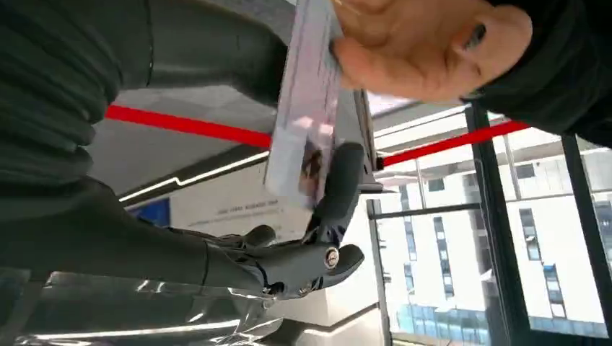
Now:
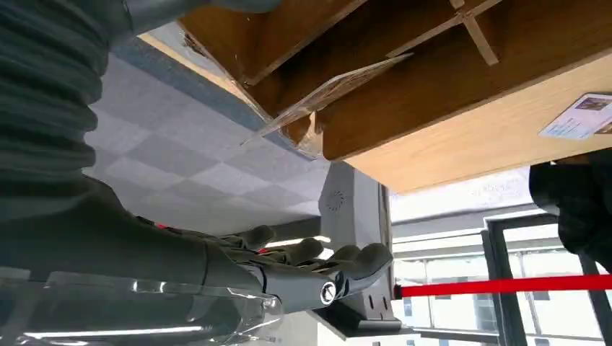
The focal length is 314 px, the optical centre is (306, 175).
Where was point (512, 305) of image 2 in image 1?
[493, 173]
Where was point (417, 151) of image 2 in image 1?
out of view
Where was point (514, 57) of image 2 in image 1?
out of view
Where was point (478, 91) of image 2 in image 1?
out of view
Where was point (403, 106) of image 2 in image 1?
out of view
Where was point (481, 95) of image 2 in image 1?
out of view
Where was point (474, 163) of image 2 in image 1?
out of view
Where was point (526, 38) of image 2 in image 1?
out of view
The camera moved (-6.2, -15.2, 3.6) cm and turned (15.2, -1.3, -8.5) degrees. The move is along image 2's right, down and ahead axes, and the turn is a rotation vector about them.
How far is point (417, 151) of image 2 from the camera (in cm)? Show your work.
In image 1: out of view, so can't triangulate
Depth ≈ 45.6 cm
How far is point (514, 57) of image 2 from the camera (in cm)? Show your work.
In image 1: out of view, so can't triangulate
Depth ≈ 12.0 cm
